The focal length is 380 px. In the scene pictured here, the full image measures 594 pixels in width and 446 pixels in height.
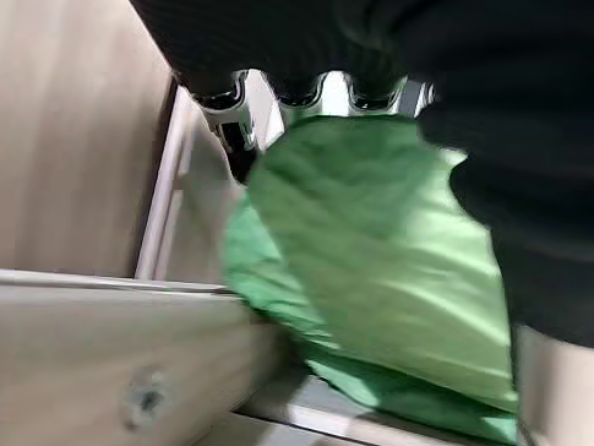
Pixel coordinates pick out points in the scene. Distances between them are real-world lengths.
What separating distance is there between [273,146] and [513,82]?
8.2cm

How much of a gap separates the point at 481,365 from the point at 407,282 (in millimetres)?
31

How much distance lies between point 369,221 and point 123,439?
0.248ft

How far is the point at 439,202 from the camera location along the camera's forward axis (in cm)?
10.4

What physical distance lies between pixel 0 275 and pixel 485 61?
0.078 m

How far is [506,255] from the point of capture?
6.1 centimetres

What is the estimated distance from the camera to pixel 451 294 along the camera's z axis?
98 millimetres

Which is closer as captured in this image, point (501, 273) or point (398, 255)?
point (501, 273)

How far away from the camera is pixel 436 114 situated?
0.208 ft

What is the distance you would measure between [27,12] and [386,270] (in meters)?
0.111

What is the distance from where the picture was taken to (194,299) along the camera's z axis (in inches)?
3.69

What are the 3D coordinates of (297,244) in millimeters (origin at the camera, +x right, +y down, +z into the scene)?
(0, 6, 113)

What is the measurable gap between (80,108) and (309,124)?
0.065 meters

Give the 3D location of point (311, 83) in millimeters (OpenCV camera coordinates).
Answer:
(5, -41, 121)

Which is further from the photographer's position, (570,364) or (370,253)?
(370,253)

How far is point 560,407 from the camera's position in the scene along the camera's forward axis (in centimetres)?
6.5

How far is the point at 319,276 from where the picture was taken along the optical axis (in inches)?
4.39

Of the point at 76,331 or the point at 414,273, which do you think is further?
the point at 414,273

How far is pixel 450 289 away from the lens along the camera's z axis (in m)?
0.098

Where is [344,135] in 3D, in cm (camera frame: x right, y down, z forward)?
(1.4, -2.6, 11.8)

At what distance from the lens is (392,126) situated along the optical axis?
0.115m
